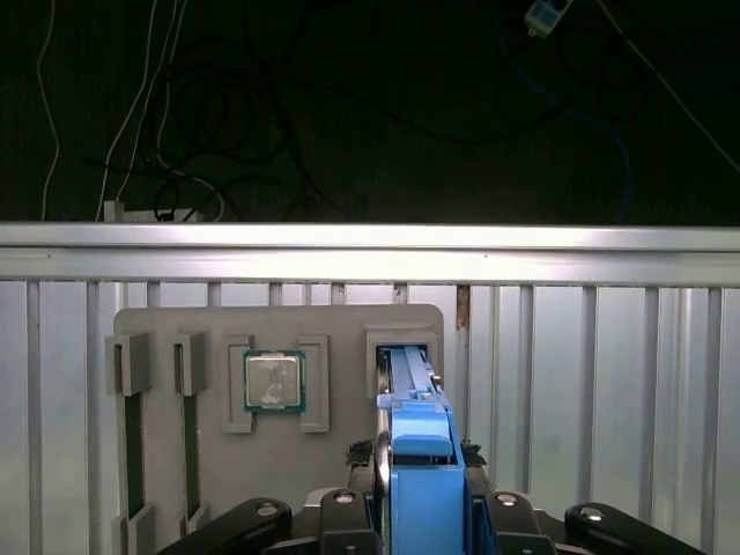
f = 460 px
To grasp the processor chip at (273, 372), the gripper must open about 3 cm.
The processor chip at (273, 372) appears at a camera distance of 27 cm.
